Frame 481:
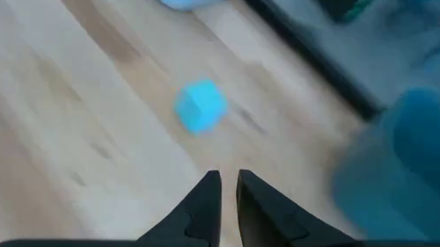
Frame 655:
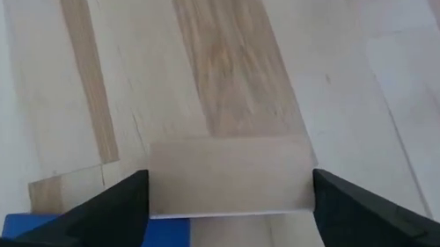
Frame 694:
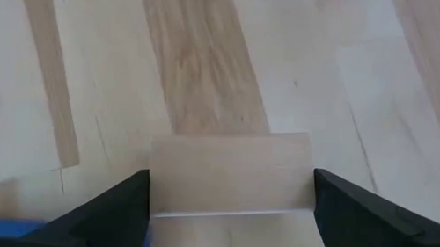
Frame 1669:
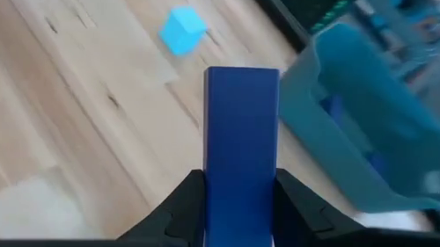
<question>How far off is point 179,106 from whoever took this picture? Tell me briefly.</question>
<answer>Around 25.0 cm.</answer>
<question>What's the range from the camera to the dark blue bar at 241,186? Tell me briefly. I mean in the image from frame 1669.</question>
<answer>Estimated at 9.2 cm.</answer>
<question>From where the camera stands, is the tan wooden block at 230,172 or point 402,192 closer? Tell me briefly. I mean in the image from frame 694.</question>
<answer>I'd say the tan wooden block at 230,172.</answer>
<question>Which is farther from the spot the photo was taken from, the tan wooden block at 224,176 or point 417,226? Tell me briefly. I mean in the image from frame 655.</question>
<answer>The tan wooden block at 224,176 is the farther one.</answer>
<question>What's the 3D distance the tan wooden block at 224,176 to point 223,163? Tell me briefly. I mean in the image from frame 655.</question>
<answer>Somewhere around 0.5 cm.</answer>
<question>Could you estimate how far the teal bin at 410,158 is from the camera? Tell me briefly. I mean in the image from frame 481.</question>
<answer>Maybe 32.0 cm.</answer>
